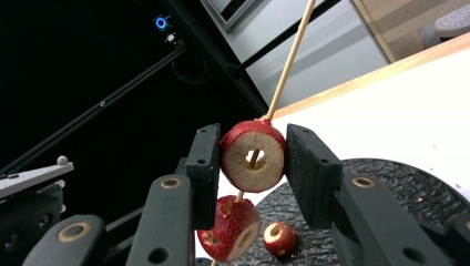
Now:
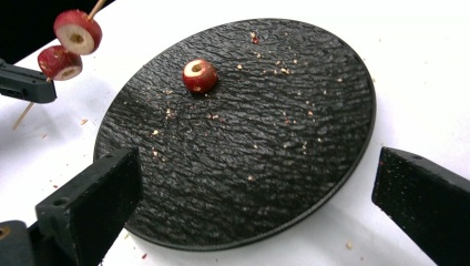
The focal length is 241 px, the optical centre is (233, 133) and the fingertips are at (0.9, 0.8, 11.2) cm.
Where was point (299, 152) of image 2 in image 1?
out of view
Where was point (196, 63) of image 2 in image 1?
[272, 227]
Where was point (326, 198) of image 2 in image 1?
out of view
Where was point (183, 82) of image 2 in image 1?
[266, 249]
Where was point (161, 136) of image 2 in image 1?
out of view
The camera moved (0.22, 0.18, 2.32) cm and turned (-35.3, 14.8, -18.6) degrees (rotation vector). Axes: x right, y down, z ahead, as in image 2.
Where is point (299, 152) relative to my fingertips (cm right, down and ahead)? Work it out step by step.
Match in image 1: out of view, so can't triangulate
Depth by eye ≈ 14.8 cm
Right of the camera = (x - centre x) * depth / focal length = (299 - 233) * 14.8 / 241 = 4.1 cm
Down from the camera = (y - centre y) * depth / focal length = (152 - 133) * 14.8 / 241 = 1.2 cm
Offset = (right, down, depth) - fingertips = (4.1, 1.2, 14.8) - (0.9, 0.8, 11.2) = (3.2, 0.4, 3.6) cm
Between the fingers? no
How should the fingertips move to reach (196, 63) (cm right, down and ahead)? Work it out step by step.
Match in image 1: (272, 227)
Lens distortion: small
Without the rotation = (272, 227) rotated by (35.3, -14.8, 18.6) degrees = (202, 72)
Parallax in y = 72 - 63 = 9 px, too small to triangulate
Depth by eye ≈ 21.0 cm
Right of the camera = (x - centre x) * depth / focal length = (196 - 233) * 21.0 / 241 = -3.2 cm
Down from the camera = (y - centre y) * depth / focal length = (63 - 133) * 21.0 / 241 = -6.1 cm
Offset = (right, down, depth) - fingertips = (-3.2, -6.1, 21.0) - (0.9, 0.8, 11.2) = (-4.1, -6.9, 9.8) cm
Between the fingers? no
